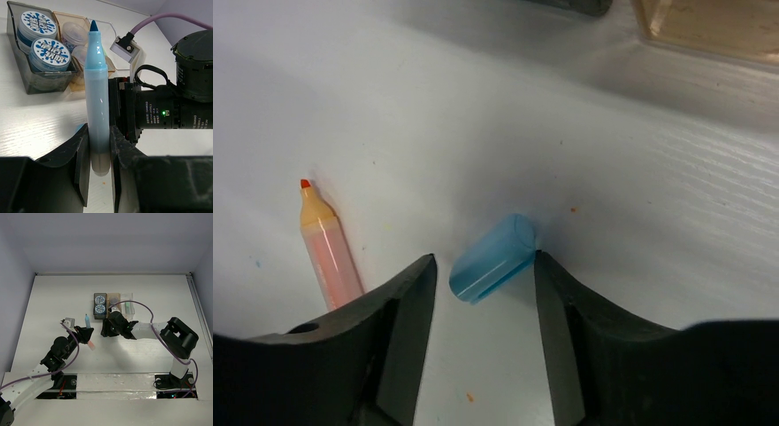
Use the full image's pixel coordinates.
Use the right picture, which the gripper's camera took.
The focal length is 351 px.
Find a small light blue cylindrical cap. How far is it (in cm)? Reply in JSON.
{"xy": [492, 269], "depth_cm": 14.3}
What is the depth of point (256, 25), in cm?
19.7
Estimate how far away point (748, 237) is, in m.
0.12
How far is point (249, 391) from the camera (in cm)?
4.2
